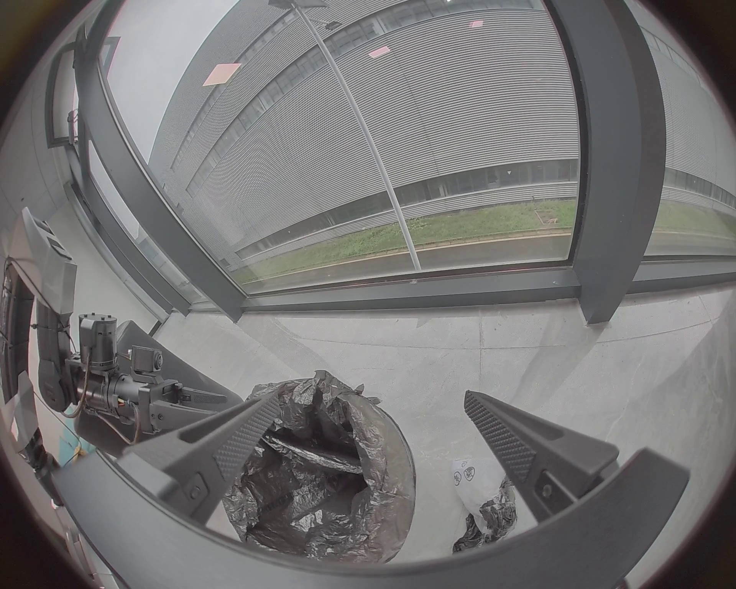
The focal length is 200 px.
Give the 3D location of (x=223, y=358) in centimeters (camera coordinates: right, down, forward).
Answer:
(-69.6, 30.7, 81.2)

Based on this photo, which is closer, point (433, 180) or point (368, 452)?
point (368, 452)

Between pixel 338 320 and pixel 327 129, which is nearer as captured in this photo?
pixel 327 129

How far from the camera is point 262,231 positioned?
0.64 metres

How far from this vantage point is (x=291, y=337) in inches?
27.49

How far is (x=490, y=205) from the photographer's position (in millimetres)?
368

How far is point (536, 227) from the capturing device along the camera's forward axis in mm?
357

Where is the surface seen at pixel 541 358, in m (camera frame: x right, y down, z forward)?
(0.360, 0.131, 0.316)

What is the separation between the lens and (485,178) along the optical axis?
333 millimetres

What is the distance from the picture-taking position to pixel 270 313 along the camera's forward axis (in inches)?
34.94

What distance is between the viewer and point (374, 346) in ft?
1.73

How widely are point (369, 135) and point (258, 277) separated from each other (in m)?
0.78

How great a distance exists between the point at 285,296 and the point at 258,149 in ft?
1.89

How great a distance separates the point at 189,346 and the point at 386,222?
1.60 meters

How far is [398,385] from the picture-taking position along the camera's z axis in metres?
0.42

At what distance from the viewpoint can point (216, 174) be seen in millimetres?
497

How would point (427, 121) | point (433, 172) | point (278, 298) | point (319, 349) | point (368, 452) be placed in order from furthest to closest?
point (278, 298), point (319, 349), point (433, 172), point (427, 121), point (368, 452)

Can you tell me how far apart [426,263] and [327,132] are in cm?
41.3

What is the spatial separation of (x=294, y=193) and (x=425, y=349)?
0.54 m

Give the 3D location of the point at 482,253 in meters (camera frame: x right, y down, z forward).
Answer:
(0.296, -0.106, 0.459)

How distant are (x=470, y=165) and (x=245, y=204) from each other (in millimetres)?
658

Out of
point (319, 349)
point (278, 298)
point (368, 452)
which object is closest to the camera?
point (368, 452)
